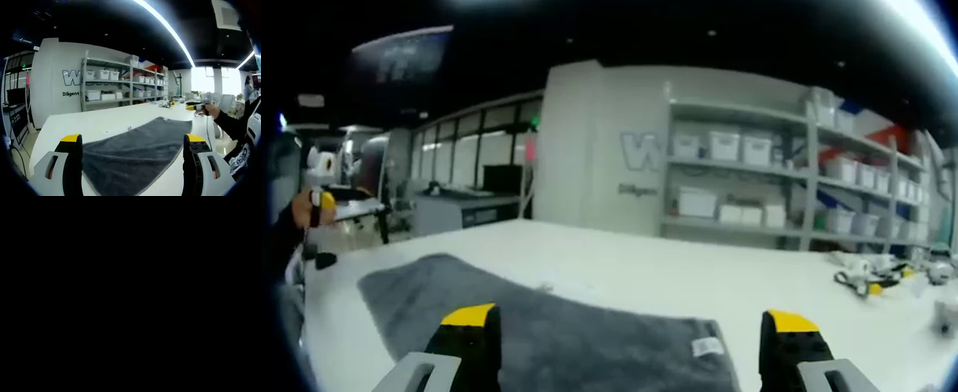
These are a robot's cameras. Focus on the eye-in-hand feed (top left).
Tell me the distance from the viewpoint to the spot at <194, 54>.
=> About 3.030 meters.
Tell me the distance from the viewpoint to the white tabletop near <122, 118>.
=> About 0.762 meters.
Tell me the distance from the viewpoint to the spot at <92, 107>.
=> About 2.506 meters.
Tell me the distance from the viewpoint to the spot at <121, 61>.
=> About 3.196 meters.
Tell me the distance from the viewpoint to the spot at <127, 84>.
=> About 3.457 meters.
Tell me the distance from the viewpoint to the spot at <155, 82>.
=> About 3.797 meters.
